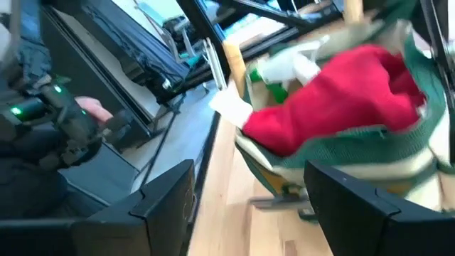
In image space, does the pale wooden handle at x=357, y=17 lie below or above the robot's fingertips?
Above
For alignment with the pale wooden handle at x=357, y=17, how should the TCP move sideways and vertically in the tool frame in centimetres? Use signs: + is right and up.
+10.9, +7.8
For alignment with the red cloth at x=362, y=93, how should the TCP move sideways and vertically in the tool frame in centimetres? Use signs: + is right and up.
+7.1, +2.6
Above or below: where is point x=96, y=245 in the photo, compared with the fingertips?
Below
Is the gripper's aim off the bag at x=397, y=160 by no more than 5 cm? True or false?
False
